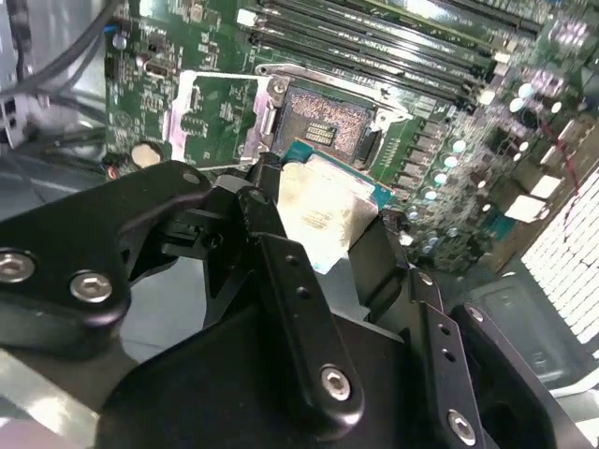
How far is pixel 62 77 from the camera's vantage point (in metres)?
0.249

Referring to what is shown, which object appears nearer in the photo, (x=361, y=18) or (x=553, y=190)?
(x=361, y=18)

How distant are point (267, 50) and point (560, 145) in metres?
0.197

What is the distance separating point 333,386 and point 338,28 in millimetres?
209

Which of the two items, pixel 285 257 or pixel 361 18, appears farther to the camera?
pixel 361 18

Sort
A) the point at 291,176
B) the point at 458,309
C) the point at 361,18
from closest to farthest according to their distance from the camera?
1. the point at 458,309
2. the point at 291,176
3. the point at 361,18

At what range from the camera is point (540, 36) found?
21.7cm

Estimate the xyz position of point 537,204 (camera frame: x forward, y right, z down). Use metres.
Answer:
(0.250, 0.163, -0.012)

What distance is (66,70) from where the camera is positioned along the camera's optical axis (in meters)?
0.246

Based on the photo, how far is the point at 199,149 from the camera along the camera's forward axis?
26.3 cm

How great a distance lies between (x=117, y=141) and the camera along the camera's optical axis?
0.260 meters

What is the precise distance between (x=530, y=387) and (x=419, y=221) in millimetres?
213

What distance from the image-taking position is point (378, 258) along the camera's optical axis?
13.7 centimetres

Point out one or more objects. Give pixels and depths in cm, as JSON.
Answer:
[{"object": "cpu cover", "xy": [211, 107], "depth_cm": 24.5}]

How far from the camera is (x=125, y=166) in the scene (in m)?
0.272

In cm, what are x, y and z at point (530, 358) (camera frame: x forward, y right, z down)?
(21.5, 13.6, 8.0)

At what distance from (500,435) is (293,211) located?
91 millimetres

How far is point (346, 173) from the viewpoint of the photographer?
0.460 ft
